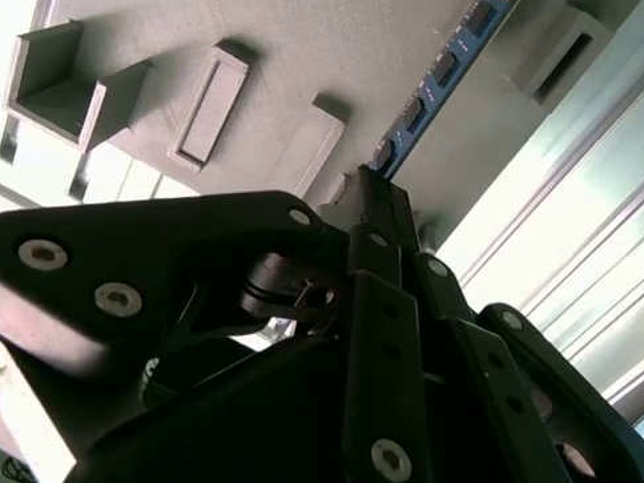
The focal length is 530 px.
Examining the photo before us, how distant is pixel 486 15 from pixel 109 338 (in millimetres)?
130

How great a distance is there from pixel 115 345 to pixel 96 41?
0.685 feet

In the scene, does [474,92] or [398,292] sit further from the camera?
[474,92]

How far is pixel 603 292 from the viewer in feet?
0.875

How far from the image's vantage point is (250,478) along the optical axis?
62 mm

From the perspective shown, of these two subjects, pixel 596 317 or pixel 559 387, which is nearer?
pixel 559 387

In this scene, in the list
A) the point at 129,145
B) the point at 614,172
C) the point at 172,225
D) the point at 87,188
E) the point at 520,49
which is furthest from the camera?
the point at 87,188

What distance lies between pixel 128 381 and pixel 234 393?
0.60 inches

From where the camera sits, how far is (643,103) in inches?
8.64

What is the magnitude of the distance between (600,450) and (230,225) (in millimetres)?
80

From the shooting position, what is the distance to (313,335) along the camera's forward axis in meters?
0.090

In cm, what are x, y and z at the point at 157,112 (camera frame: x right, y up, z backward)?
(-7.6, 6.0, -24.7)

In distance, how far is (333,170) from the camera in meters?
0.249

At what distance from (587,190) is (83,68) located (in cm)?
24.0

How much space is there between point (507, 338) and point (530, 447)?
41mm

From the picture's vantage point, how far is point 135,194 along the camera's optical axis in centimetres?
27.9

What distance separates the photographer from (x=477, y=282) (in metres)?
0.274

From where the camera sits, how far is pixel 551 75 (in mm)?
201

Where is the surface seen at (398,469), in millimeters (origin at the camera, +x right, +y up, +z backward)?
(9, -28, -64)

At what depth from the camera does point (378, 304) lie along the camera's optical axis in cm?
9.4

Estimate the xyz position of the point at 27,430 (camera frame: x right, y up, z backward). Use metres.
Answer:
(-0.039, -0.025, -0.071)

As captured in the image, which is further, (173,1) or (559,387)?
(173,1)

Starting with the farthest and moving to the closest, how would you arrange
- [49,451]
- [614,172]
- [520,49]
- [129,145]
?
[129,145], [614,172], [520,49], [49,451]
